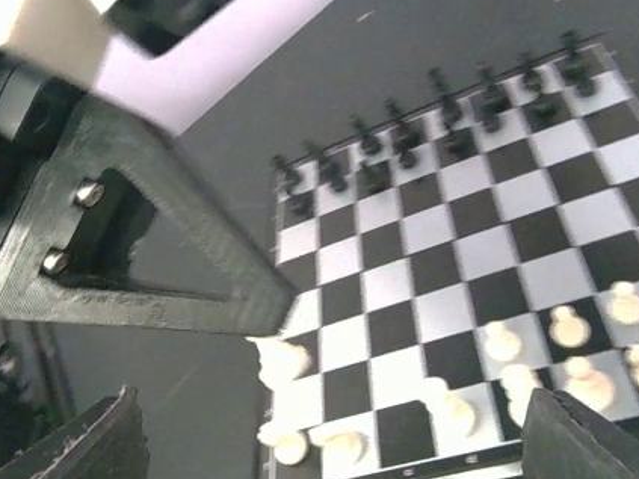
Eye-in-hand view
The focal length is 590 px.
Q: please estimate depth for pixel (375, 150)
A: 44.6 cm
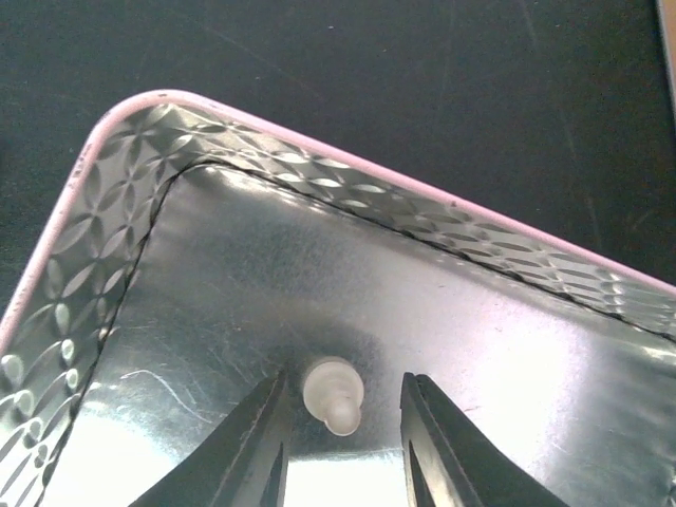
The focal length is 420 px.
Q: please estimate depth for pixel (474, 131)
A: 12.4 cm
